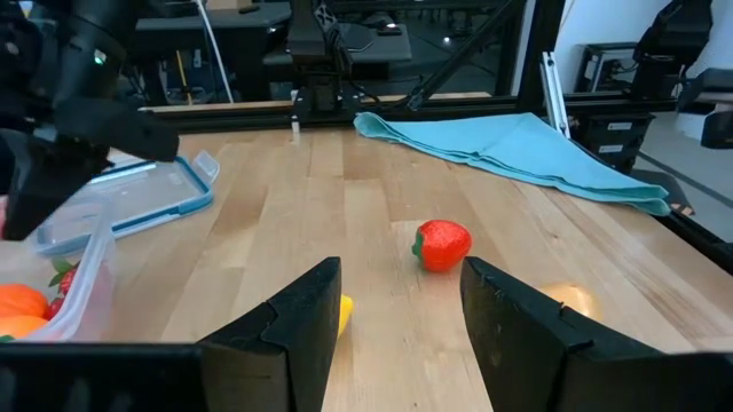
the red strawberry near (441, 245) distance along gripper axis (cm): 17.7
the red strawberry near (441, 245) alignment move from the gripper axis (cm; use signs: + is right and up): 4.7, -7.4
